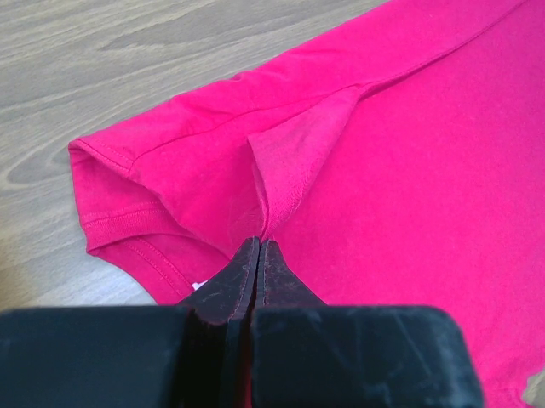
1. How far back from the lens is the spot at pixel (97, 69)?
27.5 cm.
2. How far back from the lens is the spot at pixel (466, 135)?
33.3 cm.
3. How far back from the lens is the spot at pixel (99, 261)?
24.9 cm.
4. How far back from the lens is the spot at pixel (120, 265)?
24.8 cm.
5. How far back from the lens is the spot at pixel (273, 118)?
28.3 cm.
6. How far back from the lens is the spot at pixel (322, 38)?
31.0 cm.
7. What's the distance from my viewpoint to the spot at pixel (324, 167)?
29.5 cm.
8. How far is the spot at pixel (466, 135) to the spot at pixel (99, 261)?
35.4 cm.
